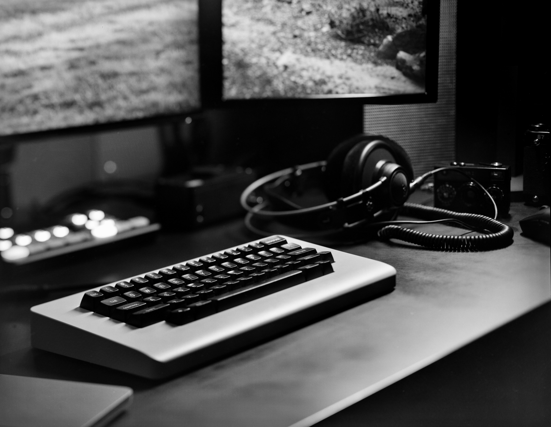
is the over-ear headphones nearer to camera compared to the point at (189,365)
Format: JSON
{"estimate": false}
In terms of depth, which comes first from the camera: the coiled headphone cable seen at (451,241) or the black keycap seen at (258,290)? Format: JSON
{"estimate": "black keycap"}
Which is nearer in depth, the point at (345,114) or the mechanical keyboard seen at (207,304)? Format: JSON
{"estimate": "mechanical keyboard seen at (207,304)"}
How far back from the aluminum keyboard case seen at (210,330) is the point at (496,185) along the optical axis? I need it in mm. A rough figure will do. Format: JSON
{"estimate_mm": 258}
